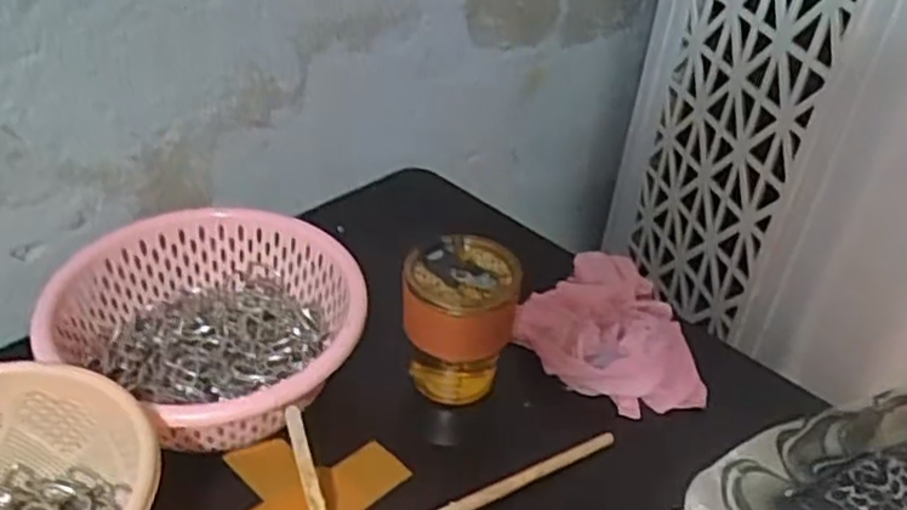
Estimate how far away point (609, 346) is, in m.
0.66
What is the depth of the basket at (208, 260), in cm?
62.1
